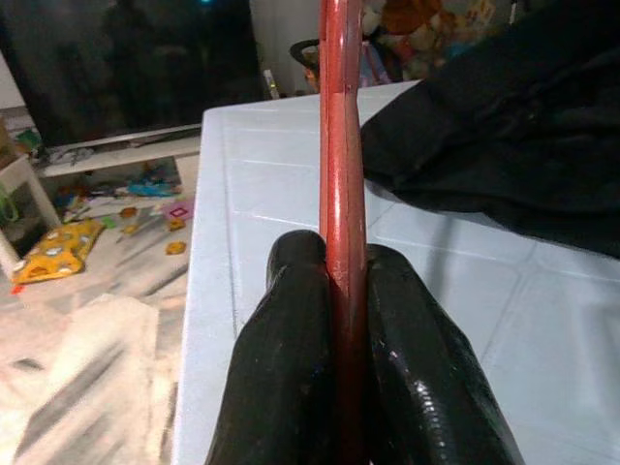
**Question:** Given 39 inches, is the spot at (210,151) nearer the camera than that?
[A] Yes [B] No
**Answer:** A

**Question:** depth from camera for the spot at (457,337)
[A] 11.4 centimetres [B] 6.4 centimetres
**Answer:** B

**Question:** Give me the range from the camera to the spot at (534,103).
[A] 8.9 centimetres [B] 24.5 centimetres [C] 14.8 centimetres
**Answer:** B

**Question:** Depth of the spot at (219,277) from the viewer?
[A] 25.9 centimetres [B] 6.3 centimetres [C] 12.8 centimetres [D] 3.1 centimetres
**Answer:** A

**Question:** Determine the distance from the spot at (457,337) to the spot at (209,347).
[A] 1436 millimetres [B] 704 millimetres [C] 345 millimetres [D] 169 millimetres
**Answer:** D

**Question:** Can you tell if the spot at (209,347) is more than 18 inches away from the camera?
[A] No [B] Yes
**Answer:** A

